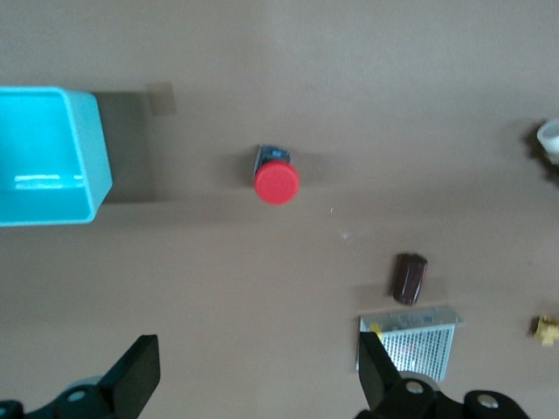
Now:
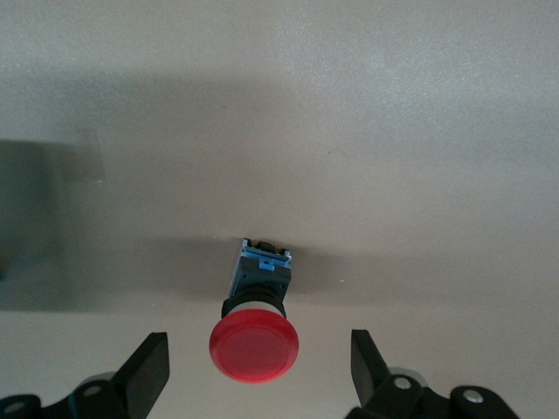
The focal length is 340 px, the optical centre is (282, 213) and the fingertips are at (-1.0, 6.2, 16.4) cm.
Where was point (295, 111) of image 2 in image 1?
[286, 65]
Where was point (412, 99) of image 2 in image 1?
[351, 54]
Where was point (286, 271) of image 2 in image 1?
[287, 157]
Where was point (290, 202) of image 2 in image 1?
[286, 120]
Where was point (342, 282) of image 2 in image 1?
[320, 170]
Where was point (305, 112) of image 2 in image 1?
[291, 65]
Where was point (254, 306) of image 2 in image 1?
[274, 163]
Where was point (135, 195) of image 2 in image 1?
[196, 122]
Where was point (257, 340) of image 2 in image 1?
[278, 175]
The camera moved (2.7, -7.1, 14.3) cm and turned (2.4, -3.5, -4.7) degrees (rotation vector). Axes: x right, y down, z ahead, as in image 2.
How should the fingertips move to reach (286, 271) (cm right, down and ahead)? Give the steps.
In image 1: (287, 157)
Lens distortion: small
With the camera's turn undone = (287, 157) rotated by (-2.4, 3.5, 4.7) degrees = (312, 173)
Parallax in y = 173 - 271 = -98 px
Pixels from centre = 173 - 213 = -40 px
Depth = (focal length * move down - pixels from centre * move ahead) / parallax = (340 * (-7.1) - (-40) * 14.3) / (-98) = (-2414 - (-572)) / (-98) = -1842 / (-98) = 18.8 cm
Right of the camera = (x - centre x) * depth / focal length = (286 - 282) * 18.8 / 340 = 0.2 cm
Down from the camera = (y - centre y) * depth / focal length = (271 - 213) * 18.8 / 340 = 3.2 cm
From the fingertips = (right, down, depth) - fingertips = (0.2, 3.2, 18.8) - (-1.0, 6.2, 16.4) = (1.2, -3.0, 2.4) cm
Between the fingers? no
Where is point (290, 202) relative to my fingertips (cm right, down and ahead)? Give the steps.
In image 1: (286, 120)
Lens distortion: small
With the camera's turn undone = (286, 120) rotated by (-2.4, 3.5, 4.7) degrees = (314, 136)
Parallax in y = 136 - 202 = -66 px
Pixels from centre = 136 - 213 = -77 px
Depth = (focal length * move down - pixels from centre * move ahead) / parallax = (340 * (-7.1) - (-77) * 14.3) / (-66) = (-2414 - (-1101.1)) / (-66) = -1312.9 / (-66) = 19.9 cm
Right of the camera = (x - centre x) * depth / focal length = (290 - 282) * 19.9 / 340 = 0.5 cm
Down from the camera = (y - centre y) * depth / focal length = (202 - 213) * 19.9 / 340 = -0.6 cm
From the fingertips = (right, down, depth) - fingertips = (0.5, -0.6, 19.9) - (-1.0, 6.2, 16.4) = (1.5, -6.8, 3.5) cm
Between the fingers? no
